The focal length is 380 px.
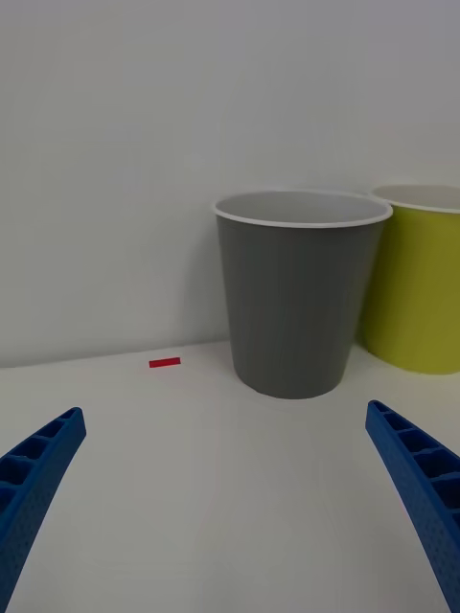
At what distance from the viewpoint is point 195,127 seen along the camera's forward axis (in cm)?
47.7

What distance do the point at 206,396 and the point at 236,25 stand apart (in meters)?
0.453

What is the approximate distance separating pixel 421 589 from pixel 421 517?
254 mm

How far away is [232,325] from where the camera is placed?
493 mm

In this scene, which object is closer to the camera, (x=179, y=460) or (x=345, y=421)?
(x=179, y=460)

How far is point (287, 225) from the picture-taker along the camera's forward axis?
363 millimetres

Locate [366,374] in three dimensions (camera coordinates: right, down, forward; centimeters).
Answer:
(19.5, 9.3, 53.1)

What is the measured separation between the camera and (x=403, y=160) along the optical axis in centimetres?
55.4

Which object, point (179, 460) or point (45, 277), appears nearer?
point (179, 460)

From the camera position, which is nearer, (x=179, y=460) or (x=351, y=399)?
(x=179, y=460)

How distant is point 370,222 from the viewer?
1.215ft

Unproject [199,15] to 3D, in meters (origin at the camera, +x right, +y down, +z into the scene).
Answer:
(-0.033, -0.337, 0.429)

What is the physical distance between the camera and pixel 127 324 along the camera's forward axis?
576 mm

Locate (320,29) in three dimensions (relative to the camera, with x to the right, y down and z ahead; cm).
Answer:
(11.4, -34.6, 46.1)

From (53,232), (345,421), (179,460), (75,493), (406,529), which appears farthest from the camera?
(53,232)

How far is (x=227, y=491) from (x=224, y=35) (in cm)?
50.6

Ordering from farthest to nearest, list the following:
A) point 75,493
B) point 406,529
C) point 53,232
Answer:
point 53,232
point 75,493
point 406,529

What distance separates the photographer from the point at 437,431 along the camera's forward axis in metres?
0.431

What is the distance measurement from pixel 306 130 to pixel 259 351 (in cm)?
30.4

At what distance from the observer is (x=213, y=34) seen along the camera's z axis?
0.439m

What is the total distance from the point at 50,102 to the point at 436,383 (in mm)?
602

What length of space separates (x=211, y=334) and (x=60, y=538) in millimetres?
355

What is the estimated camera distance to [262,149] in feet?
1.658
